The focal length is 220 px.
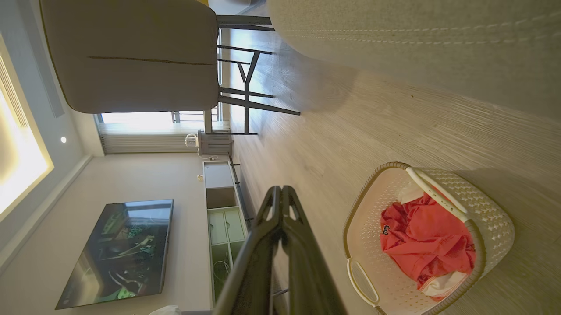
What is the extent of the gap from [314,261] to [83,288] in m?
2.587

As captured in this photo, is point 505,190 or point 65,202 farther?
point 65,202

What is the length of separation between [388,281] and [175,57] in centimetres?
97.6

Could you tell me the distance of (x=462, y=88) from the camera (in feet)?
0.556

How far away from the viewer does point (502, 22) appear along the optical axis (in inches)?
4.28

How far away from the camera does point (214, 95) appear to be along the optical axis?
0.966 m

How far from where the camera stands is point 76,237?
2.177 meters

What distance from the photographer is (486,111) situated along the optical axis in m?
0.364

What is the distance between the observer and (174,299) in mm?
1761

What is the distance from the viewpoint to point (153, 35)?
749mm

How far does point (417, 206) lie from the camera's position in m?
0.437

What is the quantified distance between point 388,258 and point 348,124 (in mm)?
422

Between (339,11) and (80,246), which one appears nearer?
(339,11)

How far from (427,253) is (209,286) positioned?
6.421 ft

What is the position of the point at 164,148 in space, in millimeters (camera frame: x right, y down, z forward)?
(-1853, -95, 3440)

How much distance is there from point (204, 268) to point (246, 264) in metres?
2.305

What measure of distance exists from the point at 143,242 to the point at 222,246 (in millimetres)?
912

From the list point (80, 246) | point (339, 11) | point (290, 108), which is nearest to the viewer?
point (339, 11)

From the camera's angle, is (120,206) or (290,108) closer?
(290,108)

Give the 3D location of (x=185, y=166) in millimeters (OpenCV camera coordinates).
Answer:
(-1419, 169, 3243)

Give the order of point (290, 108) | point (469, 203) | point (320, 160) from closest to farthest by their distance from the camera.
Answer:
point (469, 203) < point (320, 160) < point (290, 108)

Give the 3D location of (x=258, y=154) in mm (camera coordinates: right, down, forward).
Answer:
(-193, -3, 1954)

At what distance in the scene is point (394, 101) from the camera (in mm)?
549
